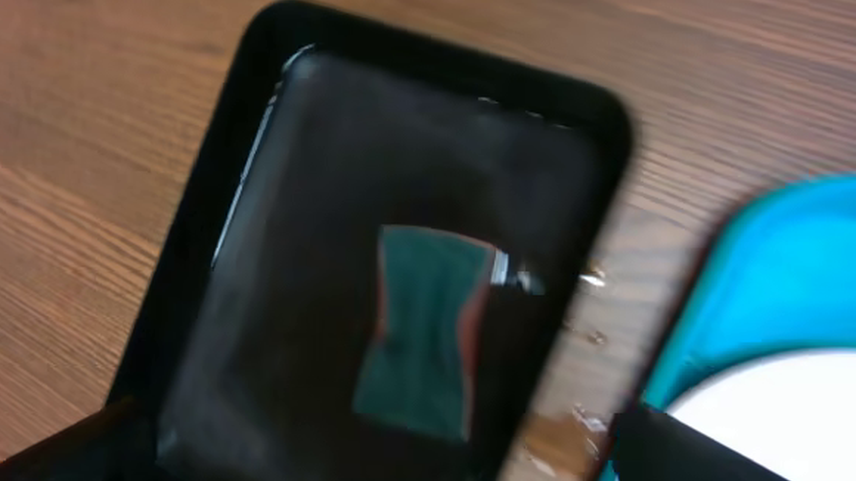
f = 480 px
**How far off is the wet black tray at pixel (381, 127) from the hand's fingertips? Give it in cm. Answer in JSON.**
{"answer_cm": 18.7}

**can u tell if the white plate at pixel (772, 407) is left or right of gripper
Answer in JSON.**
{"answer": "right"}

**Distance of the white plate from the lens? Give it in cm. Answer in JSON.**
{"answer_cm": 19.9}

